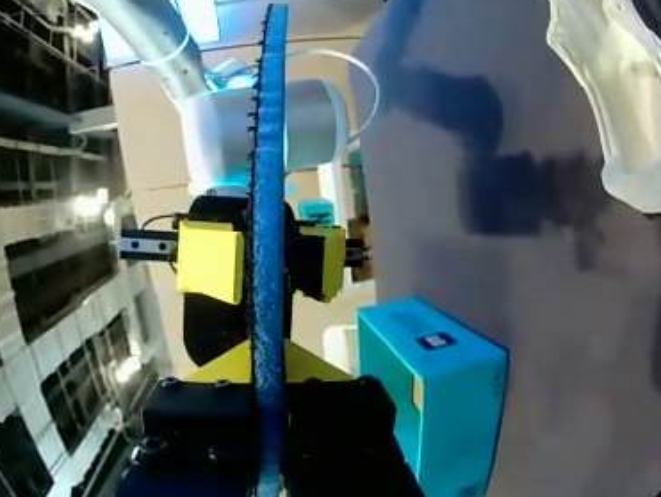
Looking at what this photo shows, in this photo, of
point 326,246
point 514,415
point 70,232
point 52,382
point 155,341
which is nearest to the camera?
point 326,246

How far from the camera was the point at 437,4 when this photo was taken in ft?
1.63

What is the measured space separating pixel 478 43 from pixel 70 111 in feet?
21.07

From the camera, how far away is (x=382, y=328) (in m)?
0.68

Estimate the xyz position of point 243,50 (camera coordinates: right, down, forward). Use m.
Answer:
(-0.493, -1.165, 1.961)

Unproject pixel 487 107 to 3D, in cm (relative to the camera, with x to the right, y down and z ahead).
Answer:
(22.1, -18.2, 45.9)

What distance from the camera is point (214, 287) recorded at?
0.13m

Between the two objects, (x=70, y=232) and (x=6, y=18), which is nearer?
(x=6, y=18)

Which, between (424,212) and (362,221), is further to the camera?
(362,221)

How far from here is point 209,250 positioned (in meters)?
0.12

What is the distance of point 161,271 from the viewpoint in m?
2.40

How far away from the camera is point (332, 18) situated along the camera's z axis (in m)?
2.07

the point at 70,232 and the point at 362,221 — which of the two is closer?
the point at 362,221

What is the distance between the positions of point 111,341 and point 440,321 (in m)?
6.88

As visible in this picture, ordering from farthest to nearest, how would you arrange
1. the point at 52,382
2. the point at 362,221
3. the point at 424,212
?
the point at 52,382 → the point at 362,221 → the point at 424,212

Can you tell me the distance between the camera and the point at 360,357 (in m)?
0.84

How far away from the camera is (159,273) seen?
2403 mm

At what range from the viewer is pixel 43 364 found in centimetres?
404.8

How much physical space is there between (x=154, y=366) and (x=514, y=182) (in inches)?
304.02

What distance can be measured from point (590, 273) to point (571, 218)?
0.208 feet

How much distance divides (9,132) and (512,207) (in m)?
5.87

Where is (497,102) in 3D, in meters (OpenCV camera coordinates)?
(0.227, -0.181, 0.434)

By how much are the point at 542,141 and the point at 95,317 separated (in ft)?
22.01
